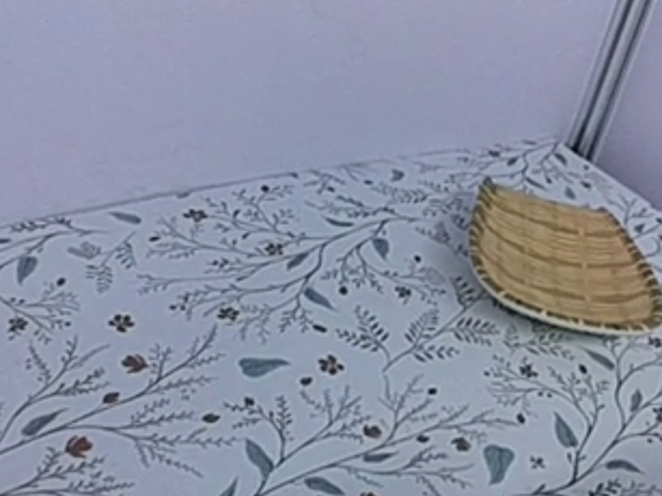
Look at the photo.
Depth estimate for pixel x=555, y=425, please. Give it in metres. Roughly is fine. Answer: 0.46 m.
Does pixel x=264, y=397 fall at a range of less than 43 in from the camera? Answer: Yes.
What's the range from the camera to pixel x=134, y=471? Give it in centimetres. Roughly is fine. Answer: 38 cm.
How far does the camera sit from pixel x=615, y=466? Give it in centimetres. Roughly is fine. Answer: 43 cm.
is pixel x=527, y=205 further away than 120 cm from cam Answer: No.
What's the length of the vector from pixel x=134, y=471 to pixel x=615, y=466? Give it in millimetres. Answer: 298 mm.
